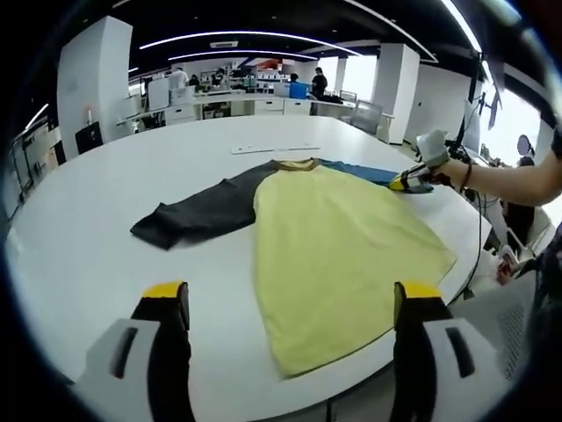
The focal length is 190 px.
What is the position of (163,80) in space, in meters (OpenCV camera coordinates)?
(-1.500, -1.517, 1.434)

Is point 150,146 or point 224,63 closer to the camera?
point 150,146

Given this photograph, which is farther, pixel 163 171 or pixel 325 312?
pixel 163 171

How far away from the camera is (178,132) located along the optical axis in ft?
2.36

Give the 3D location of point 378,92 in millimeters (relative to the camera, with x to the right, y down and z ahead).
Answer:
(2209, -2830, 3552)

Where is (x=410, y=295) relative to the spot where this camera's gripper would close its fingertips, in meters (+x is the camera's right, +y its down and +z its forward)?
(0.069, -0.002, -0.047)

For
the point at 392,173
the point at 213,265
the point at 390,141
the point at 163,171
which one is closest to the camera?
the point at 213,265

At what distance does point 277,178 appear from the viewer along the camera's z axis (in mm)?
404

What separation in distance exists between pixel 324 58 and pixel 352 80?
1703 millimetres

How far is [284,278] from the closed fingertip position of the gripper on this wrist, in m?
0.10

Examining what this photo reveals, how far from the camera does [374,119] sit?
2.46 meters

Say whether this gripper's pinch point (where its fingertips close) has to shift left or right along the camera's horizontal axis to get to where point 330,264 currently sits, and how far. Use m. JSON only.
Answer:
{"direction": "right", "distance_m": 0.059}

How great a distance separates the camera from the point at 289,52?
5.13m

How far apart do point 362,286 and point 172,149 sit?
0.67 m

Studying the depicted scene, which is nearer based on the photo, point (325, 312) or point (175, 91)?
point (325, 312)

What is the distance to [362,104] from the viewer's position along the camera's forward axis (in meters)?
2.59

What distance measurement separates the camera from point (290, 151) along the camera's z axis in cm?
56.2

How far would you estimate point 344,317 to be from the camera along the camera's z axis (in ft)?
0.59

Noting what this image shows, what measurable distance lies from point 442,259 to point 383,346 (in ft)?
0.70

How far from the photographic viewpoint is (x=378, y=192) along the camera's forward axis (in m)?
0.40

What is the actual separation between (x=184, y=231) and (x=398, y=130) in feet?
16.10

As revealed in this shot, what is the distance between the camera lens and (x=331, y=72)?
5.15 metres

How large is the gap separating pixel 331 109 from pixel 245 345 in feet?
11.02

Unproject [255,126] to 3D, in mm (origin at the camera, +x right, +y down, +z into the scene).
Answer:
(-155, -378, 796)

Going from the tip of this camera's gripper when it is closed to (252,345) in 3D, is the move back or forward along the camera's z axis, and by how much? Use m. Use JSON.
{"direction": "forward", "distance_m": 0.026}

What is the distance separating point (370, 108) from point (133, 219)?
3202 mm

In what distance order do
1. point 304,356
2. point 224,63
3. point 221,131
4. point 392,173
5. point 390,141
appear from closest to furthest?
point 304,356 < point 392,173 < point 221,131 < point 390,141 < point 224,63
